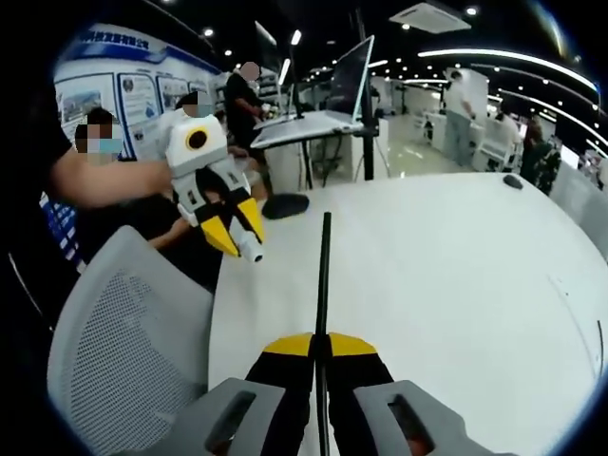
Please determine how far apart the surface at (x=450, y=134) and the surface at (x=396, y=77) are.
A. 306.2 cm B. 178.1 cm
A
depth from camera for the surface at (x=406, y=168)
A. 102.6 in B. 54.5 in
A
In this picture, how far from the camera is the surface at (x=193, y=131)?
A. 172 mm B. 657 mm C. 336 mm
A
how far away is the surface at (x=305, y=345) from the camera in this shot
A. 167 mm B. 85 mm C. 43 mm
B
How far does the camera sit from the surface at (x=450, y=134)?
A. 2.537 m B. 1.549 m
A
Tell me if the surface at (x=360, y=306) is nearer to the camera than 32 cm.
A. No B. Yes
B
